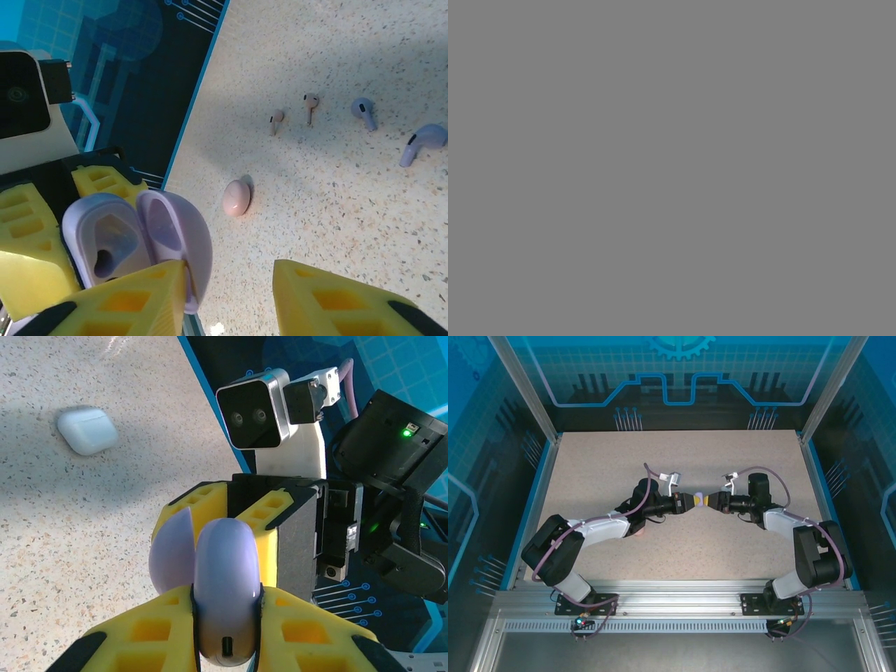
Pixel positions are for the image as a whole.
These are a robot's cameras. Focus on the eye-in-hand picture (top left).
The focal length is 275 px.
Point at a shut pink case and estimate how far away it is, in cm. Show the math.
Pixel: (237, 198)
Edge pixels: (236, 180), (236, 216)
Size in pixels = 216 − 180 = 36 px
Physical size ≈ 4.7 cm
Distance = focal length × physical size / size in pixels = 275 × 4.7 / 36 = 35.9 cm
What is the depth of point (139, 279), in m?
0.075
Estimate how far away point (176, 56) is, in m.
0.725
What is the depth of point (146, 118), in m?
0.746
